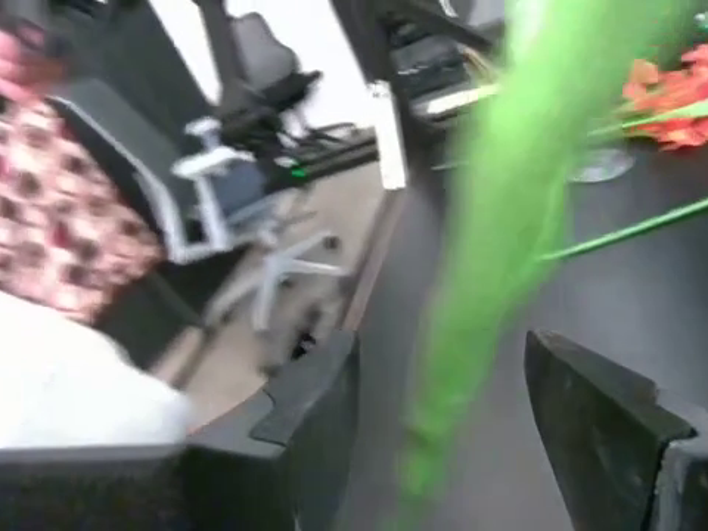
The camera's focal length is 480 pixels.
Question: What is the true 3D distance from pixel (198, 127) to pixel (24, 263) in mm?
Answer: Roughly 920mm

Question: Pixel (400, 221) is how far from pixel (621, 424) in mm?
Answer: Roughly 493mm

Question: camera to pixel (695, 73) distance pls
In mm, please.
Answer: Roughly 423mm

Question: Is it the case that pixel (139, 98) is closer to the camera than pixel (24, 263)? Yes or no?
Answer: No

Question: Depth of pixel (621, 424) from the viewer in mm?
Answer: Roughly 64mm

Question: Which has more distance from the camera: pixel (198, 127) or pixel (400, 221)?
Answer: Pixel (198, 127)

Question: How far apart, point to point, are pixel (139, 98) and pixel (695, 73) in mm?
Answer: Roughly 2424mm

